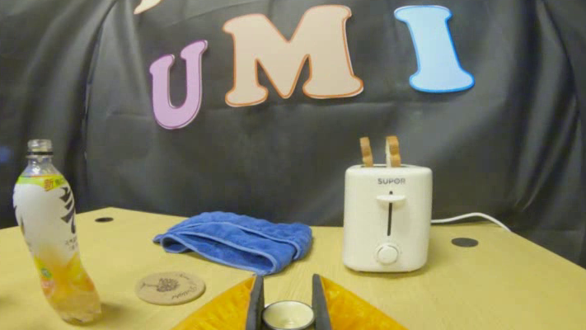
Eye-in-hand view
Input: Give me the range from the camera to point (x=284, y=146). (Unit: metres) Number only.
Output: 0.749
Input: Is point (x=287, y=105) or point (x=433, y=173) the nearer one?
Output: point (x=433, y=173)
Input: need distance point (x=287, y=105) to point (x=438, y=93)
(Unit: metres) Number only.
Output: 0.423
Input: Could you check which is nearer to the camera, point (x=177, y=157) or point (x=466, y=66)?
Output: point (x=466, y=66)
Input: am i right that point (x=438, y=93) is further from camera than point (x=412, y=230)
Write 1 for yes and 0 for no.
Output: 1
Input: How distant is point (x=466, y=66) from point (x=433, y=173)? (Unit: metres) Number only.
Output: 0.353
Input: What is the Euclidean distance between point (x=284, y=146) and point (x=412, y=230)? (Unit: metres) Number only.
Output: 0.478
